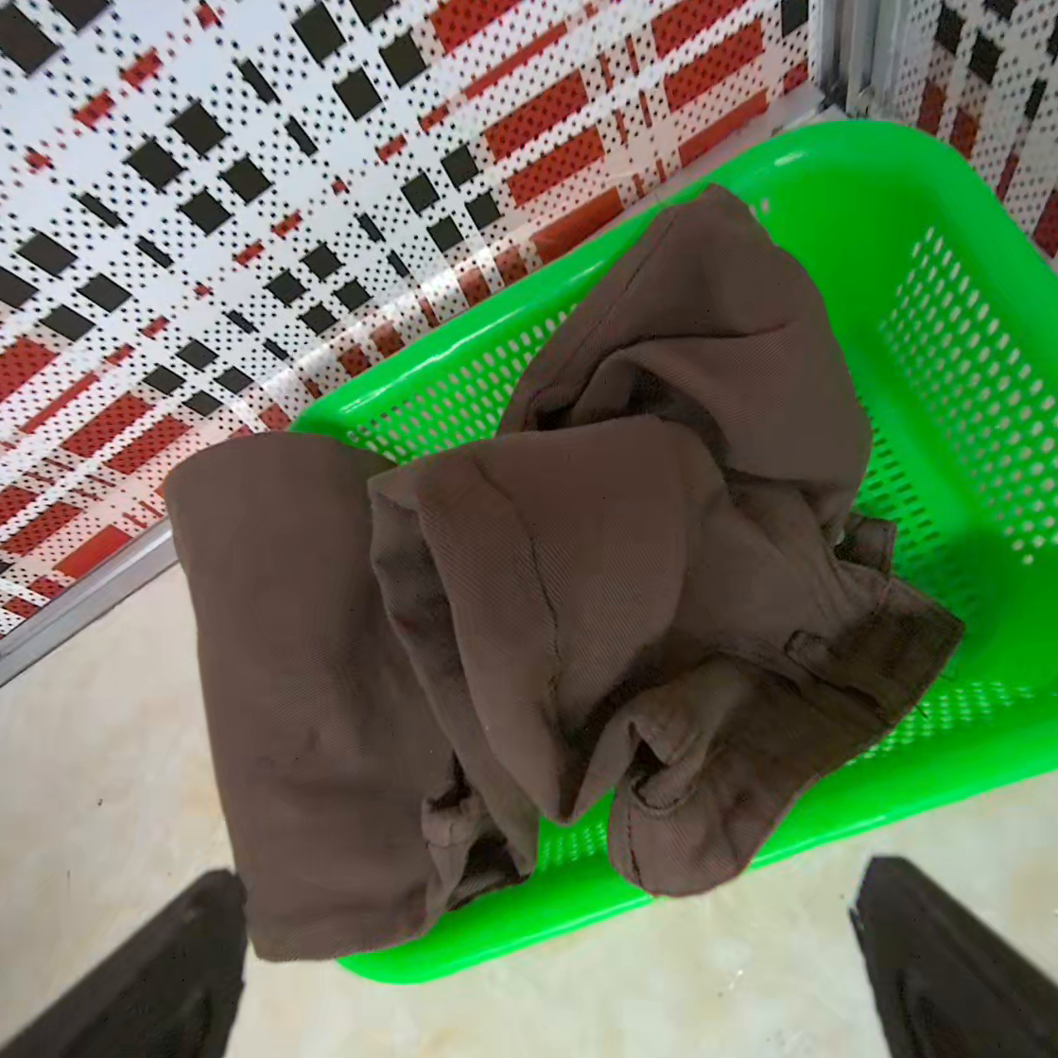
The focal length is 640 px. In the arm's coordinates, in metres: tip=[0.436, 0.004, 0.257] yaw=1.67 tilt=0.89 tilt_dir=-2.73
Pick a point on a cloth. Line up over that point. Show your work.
Cloth: at (583, 612)
Where the gripper would land: (686, 870)
Error right in the image ≈ -0.024 m
Error up in the image ≈ 0.075 m
Image right, in the arm's axes = (cos(yaw), sin(yaw)) = (cos(1.67), sin(1.67)) = (-0.099, 0.995)
Image up, in the arm's axes = (-sin(yaw), cos(yaw)) = (-0.995, -0.099)
Move = error right × image right + error up × image up = -0.024 × (-0.099, 0.995) + 0.075 × (-0.995, -0.099) = (-0.072, -0.031) m
New position = tip + move = (0.436, 0.004) + (-0.072, -0.031) = (0.364, -0.027) m
Distance to move = √((-0.072)² + (-0.031)²) = 0.078 m
Lined up before the move (within 0.02 m)? 0.078 ≥ 0.02, so no
